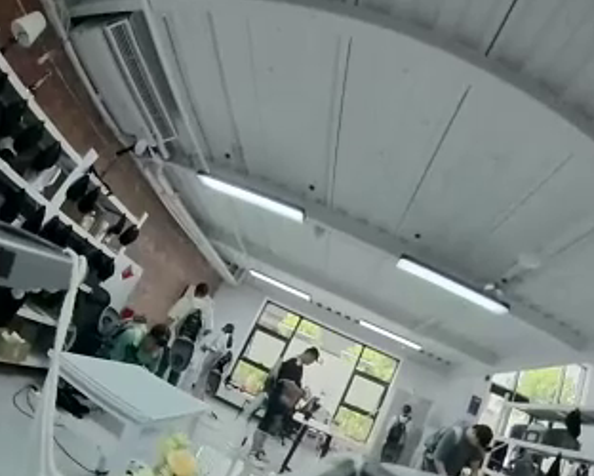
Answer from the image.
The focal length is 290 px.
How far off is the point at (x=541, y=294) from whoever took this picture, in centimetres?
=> 224.3 cm
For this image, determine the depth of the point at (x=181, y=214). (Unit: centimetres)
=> 429.2 cm
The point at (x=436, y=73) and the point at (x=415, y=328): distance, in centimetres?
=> 383.1 cm
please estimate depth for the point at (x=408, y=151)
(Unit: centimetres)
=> 206.7 cm
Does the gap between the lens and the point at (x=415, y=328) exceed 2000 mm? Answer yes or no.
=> yes
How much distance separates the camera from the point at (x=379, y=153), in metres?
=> 2.234 m
